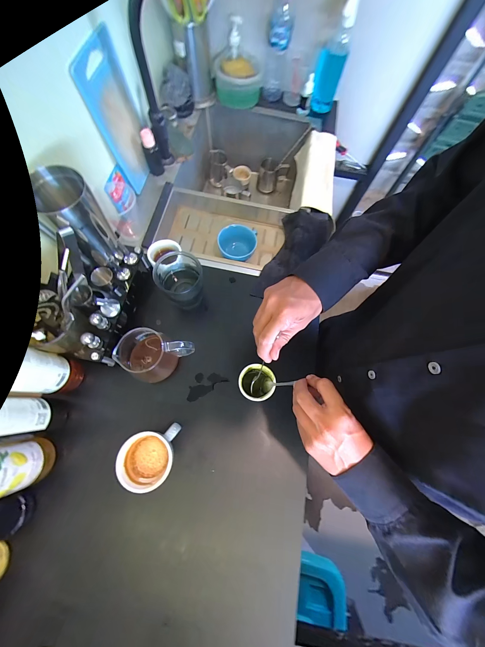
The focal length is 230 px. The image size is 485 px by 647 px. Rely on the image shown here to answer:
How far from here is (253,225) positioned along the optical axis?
0.660 meters

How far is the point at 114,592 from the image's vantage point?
1.218 ft

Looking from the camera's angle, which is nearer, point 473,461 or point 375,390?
point 473,461

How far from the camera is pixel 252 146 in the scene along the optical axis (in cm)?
83.4

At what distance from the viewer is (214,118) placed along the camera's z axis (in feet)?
2.396

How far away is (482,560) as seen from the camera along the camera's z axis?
228 millimetres

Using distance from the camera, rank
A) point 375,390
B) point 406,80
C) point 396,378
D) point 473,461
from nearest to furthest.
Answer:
point 473,461 < point 396,378 < point 375,390 < point 406,80

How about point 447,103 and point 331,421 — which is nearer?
point 331,421

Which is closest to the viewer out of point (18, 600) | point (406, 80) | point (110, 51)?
point (18, 600)

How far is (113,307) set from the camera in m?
0.424

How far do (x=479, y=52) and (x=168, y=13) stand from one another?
1777mm

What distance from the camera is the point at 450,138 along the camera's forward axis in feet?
4.704

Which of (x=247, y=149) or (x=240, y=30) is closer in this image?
(x=240, y=30)

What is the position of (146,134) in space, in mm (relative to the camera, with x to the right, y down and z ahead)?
(-223, -437, 533)

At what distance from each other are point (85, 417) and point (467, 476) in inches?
22.29

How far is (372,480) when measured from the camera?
26.9 cm

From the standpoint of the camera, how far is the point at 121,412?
0.426 metres

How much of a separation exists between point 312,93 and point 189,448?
102.1 cm

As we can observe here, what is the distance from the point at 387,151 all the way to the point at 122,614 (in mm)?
1473

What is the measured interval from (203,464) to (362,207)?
86.29 inches

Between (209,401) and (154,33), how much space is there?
893 millimetres

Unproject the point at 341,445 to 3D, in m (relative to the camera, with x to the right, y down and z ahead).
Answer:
(0.118, 0.146, 0.276)

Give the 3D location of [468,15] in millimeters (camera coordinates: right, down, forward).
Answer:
(539, -735, 549)
